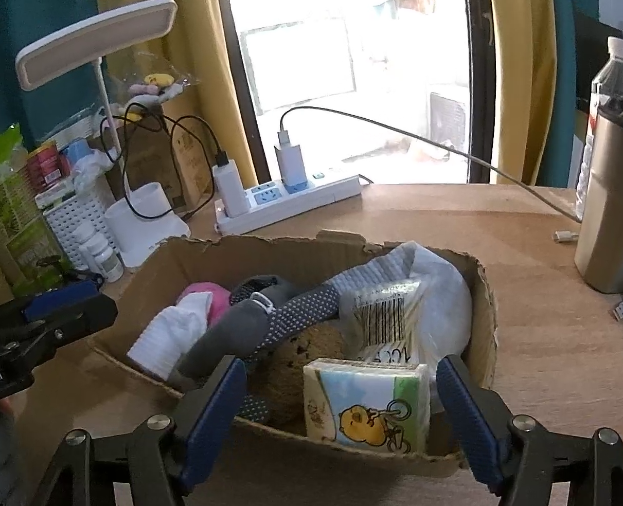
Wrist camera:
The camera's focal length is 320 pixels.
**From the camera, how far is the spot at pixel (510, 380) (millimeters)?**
approx. 172 mm

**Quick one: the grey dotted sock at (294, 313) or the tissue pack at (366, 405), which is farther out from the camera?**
the grey dotted sock

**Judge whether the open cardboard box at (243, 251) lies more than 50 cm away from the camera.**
no

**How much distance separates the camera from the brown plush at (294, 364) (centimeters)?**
approx. 18.5 cm

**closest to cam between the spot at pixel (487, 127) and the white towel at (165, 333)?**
the white towel at (165, 333)

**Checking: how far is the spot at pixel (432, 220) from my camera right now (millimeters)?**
approx. 338 mm

